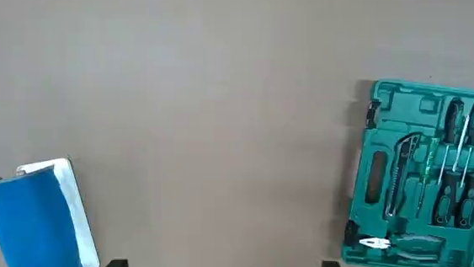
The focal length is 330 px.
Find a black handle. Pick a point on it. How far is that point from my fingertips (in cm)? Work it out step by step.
Where the fingertips would meet: at (227, 266), depth ≈ 15.6 cm
Black handle: at (446, 200), depth ≈ 60.7 cm
Forward = object depth - fingertip depth = 60.7 - 15.6 = 45.1 cm
Right of the fingertips ≈ 38.6 cm
Down from the fingertips ≈ 2.3 cm
Total distance = √(forward² + right² + down²) = √(45.1² + 38.6² + 2.3²) = 59.4 cm
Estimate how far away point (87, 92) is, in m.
0.618
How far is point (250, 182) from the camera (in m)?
0.643
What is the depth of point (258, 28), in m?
0.584
